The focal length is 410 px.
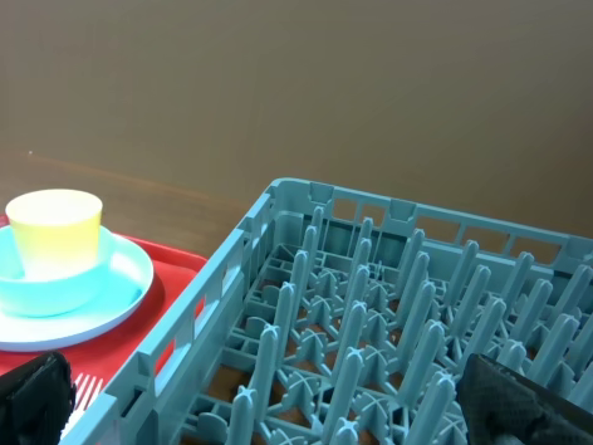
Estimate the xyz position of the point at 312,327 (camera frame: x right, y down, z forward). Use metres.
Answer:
(0.014, 0.099, 0.389)

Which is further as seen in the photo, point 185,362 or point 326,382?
point 326,382

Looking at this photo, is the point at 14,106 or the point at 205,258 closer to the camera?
the point at 205,258

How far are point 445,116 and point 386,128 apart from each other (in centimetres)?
7.4

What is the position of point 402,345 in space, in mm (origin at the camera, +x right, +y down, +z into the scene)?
(93, 108, 366)

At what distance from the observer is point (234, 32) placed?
0.552 m

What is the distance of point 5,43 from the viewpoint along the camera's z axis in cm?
63.2

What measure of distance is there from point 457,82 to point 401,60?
7.4cm

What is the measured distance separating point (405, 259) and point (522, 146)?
0.223m

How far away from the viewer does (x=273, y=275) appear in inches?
17.87

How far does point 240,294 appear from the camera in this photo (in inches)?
14.72

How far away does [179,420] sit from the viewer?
25.9 centimetres

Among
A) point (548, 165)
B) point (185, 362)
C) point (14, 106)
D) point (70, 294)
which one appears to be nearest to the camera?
point (185, 362)

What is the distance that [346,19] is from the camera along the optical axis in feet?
1.701

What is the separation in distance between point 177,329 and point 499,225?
371 millimetres

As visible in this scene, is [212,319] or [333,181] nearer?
[212,319]

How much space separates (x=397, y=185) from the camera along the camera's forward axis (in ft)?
1.921

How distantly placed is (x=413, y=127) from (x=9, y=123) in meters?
0.686

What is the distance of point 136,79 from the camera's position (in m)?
0.609

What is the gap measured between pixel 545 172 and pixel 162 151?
21.46 inches

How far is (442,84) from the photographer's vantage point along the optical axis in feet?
1.720

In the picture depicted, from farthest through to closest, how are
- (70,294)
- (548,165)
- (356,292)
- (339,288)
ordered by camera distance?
(548,165) → (339,288) → (356,292) → (70,294)

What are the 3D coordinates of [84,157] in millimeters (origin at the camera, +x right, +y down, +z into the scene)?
(-369, -113, 683)
